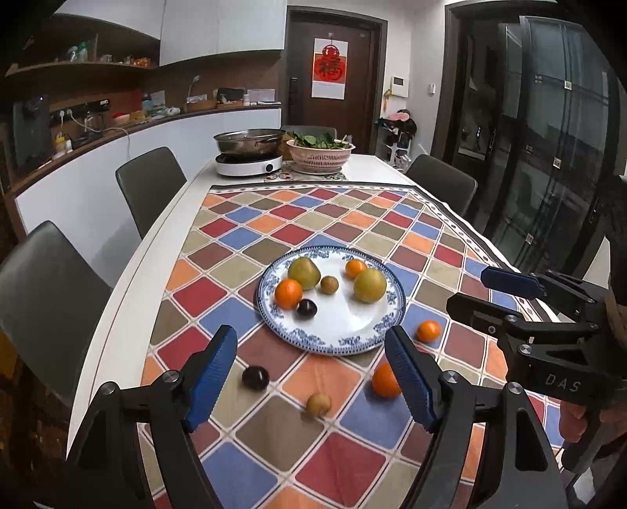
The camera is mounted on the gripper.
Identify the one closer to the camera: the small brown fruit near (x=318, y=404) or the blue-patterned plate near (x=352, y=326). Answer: Looks like the small brown fruit.
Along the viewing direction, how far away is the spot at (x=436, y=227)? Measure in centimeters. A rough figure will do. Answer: I'd say 57 centimeters.
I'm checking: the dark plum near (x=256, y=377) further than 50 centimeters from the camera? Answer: no
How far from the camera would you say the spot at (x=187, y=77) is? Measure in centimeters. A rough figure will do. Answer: Maybe 142 centimeters.
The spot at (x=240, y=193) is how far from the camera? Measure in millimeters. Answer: Maybe 663 millimeters.
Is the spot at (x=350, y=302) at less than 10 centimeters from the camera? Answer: no
